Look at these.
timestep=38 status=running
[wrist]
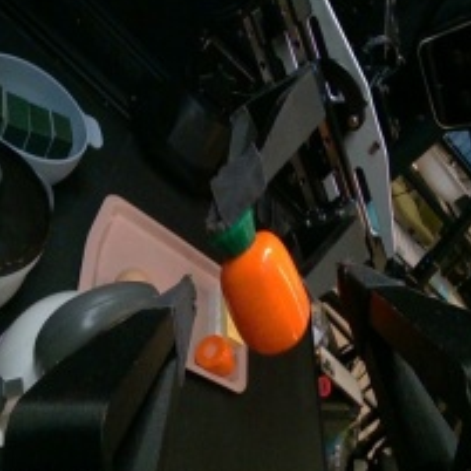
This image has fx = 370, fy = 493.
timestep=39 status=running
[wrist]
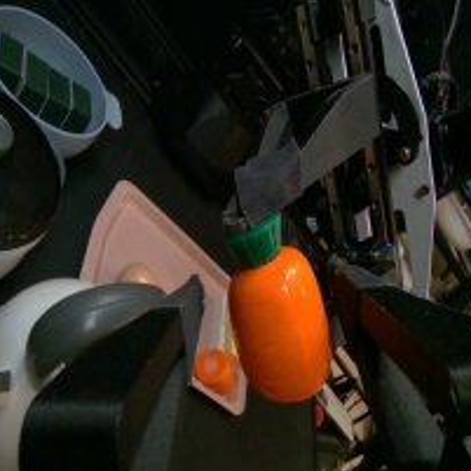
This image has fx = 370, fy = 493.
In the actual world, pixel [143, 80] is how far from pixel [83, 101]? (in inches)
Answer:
7.1 inches.
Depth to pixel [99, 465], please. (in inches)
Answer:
2.8 inches.
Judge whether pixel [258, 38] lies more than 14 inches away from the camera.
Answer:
Yes.
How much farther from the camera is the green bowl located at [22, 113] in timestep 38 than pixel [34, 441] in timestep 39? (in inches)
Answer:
11.3 inches.
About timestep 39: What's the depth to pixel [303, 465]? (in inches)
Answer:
18.3 inches.
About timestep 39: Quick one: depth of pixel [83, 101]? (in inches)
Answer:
14.3 inches.
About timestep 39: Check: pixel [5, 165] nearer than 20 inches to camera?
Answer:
Yes.
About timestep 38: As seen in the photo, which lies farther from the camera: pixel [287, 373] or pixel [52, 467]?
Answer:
Pixel [287, 373].
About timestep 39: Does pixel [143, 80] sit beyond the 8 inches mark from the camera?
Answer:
Yes.
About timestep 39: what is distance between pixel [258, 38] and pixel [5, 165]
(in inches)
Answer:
14.8 inches.
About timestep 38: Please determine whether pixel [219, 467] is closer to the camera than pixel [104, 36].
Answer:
Yes.
